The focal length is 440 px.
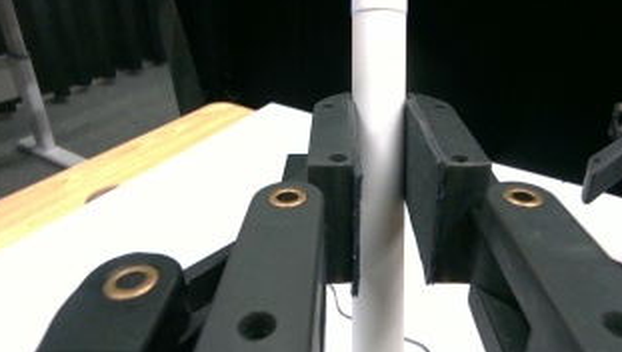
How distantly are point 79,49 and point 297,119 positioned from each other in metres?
2.190

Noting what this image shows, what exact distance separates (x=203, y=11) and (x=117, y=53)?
61.08 inches

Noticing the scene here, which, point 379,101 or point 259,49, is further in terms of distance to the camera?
point 259,49

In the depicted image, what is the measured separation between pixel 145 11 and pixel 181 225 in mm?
2583

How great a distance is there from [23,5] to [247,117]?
200.0cm

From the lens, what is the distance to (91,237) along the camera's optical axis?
0.368 m

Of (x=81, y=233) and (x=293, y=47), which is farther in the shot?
(x=293, y=47)

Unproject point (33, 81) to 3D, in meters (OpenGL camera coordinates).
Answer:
(-0.988, 0.342, -1.613)

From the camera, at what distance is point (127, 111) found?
2165 mm

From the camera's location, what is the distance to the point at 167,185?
1.418 feet

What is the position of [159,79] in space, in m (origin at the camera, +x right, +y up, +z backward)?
(-0.871, 0.563, -2.555)

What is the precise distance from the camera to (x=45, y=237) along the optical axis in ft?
1.199

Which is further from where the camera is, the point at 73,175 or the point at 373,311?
the point at 73,175

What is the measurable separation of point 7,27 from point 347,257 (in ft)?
5.942

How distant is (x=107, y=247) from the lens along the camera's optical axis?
1.174ft

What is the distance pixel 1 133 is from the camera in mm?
1939

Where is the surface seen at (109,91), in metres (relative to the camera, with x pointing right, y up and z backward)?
(-1.071, 0.457, -2.384)

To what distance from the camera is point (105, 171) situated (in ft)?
1.592

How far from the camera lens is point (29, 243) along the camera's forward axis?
0.359m

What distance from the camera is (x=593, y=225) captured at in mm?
386

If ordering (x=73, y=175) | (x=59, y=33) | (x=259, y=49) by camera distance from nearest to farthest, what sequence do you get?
(x=73, y=175)
(x=259, y=49)
(x=59, y=33)

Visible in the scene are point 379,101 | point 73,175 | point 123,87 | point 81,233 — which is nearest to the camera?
point 379,101

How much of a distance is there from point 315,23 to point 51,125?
5.179 ft
